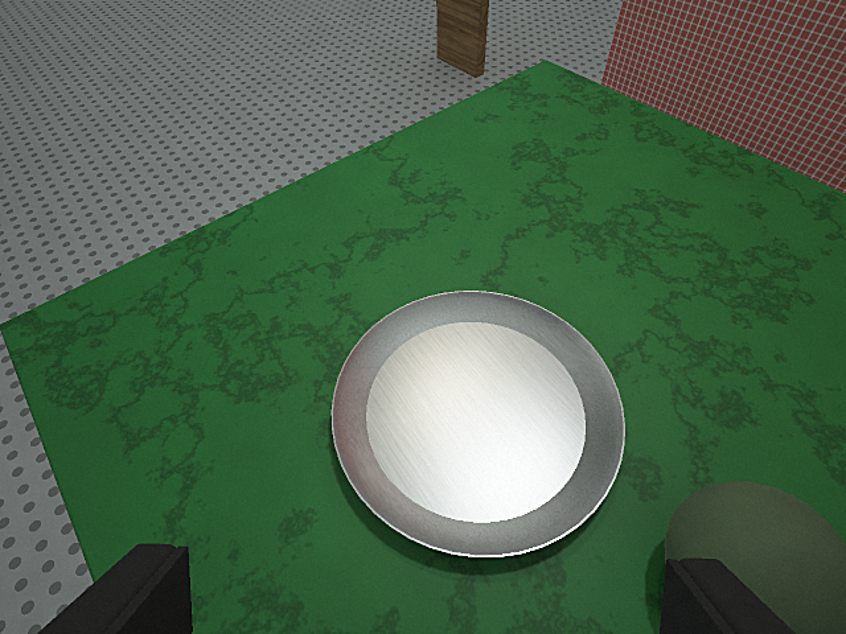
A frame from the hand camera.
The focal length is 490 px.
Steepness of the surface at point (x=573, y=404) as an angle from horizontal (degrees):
0
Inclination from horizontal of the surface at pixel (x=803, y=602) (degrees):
34
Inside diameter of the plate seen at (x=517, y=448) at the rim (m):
0.170
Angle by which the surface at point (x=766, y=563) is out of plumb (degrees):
67
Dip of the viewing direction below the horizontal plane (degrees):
52
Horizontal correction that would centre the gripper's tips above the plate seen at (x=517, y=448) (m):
0.126
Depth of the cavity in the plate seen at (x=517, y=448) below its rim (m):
0.011
